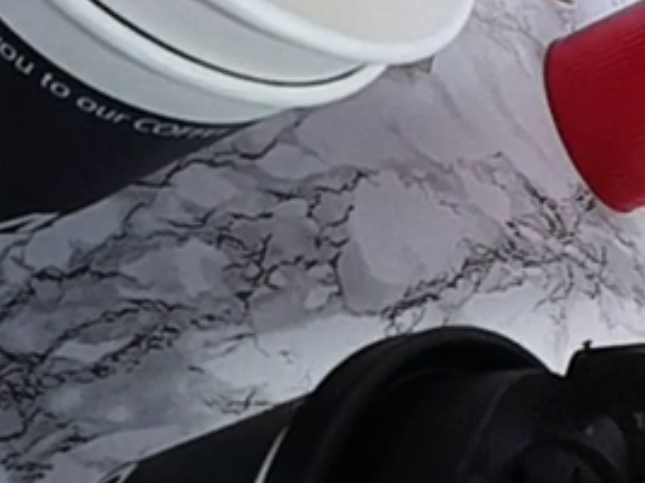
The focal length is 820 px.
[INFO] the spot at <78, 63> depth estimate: 4.4 inches.
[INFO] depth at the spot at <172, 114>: 4.8 inches.
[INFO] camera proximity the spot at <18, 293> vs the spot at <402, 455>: The spot at <402, 455>.
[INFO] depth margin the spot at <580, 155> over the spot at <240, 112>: 11.3 inches.
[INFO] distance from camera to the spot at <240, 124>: 5.3 inches.
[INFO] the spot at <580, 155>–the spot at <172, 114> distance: 13.0 inches.
